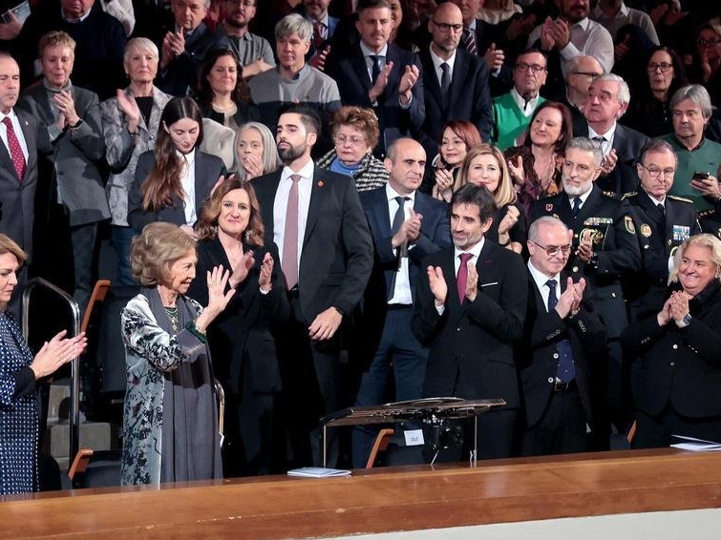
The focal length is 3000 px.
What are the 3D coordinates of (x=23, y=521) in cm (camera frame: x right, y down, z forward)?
(-73, 54, 648)

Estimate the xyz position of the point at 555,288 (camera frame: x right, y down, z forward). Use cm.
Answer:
(73, 7, 1127)

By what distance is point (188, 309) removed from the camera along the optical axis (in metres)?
9.68

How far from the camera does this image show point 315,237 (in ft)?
38.0

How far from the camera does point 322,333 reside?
1116 cm

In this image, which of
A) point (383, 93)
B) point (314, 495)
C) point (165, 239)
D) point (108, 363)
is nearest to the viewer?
point (314, 495)

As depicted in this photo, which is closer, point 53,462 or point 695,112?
point 53,462

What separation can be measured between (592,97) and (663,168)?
1.30 meters

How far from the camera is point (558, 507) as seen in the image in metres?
7.72

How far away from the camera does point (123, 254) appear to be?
12.0 m

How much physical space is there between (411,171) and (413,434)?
1386 millimetres

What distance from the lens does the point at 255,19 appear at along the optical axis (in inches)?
605

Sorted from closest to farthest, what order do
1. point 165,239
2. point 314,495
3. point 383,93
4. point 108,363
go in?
1. point 314,495
2. point 165,239
3. point 108,363
4. point 383,93

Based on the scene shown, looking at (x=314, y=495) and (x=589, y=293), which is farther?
(x=589, y=293)

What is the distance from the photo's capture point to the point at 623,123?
15055 mm

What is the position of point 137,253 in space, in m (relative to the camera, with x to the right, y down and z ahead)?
(-0.70, -0.05, 9.49)

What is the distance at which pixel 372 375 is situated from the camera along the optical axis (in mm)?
11920

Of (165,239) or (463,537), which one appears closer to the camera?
(463,537)

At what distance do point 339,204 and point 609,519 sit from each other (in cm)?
400

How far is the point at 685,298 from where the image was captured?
1086cm

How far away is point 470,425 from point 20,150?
3.65 metres

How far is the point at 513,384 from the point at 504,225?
4.20 feet

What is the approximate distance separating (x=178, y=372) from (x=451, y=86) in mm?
4979
